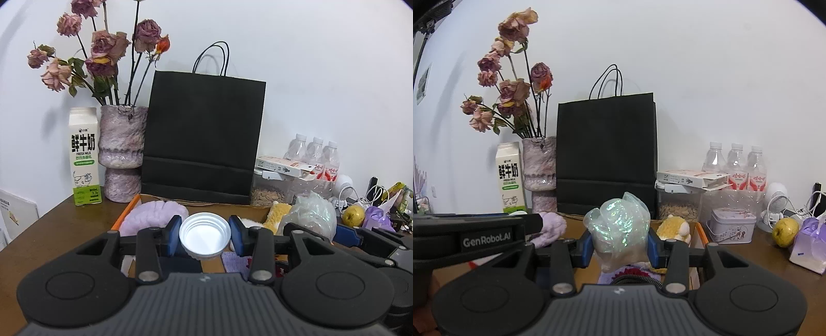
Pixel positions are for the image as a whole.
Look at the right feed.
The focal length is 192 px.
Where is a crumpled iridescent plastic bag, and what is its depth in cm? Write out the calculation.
Location: (619, 227)
Endpoints: (609, 199), (634, 263)
Size in pixels = √((634 − 609)² + (263 − 199)²) = 69 px
True size ≈ 5.0 cm
Depth = focal length × true size ÷ size in pixels = 192 × 5.0 ÷ 69 = 13.9 cm
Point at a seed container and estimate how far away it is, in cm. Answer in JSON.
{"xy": [680, 207], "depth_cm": 43.3}
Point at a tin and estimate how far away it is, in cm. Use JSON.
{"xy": [732, 226], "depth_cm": 36.6}
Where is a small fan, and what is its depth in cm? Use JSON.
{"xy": [776, 201], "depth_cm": 38.1}
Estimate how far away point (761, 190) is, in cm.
40.5
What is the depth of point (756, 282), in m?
0.049
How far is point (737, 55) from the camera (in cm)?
38.3
